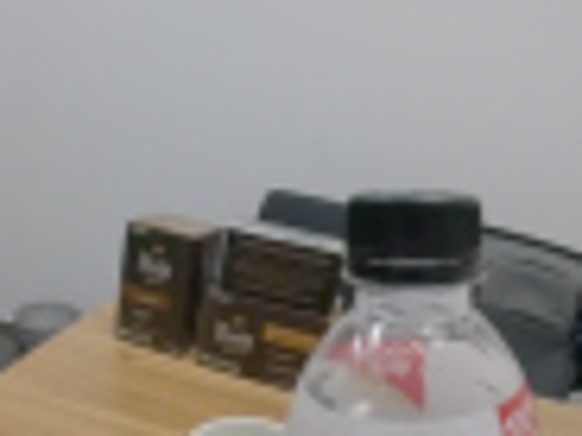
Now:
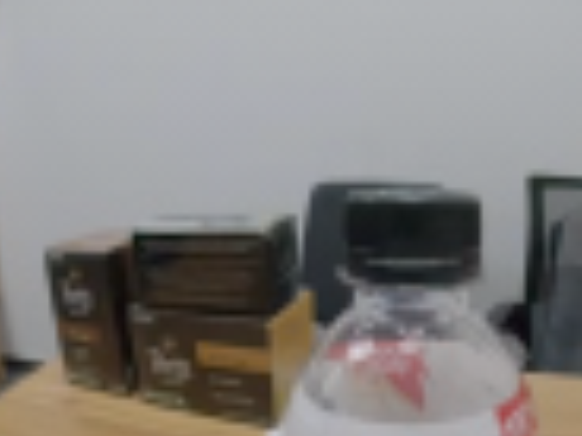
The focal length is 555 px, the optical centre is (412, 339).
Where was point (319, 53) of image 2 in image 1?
[295, 70]
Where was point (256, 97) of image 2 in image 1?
[227, 96]
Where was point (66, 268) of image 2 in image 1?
[149, 242]
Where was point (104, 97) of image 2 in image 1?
[82, 61]
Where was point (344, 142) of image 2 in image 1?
[299, 155]
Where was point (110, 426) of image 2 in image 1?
[174, 379]
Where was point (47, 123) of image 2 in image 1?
[20, 72]
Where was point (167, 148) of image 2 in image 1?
[132, 125]
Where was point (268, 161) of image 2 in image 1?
[225, 158]
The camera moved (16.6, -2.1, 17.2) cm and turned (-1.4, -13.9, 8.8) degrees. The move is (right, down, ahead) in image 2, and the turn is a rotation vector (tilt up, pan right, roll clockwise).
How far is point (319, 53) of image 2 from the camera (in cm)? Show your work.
In image 1: (295, 70)
Lens distortion: too large to triangulate
Depth by eye ≈ 149.5 cm
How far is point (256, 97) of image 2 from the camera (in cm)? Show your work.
In image 1: (227, 96)
Lens distortion: too large to triangulate
Depth by eye ≈ 156.7 cm
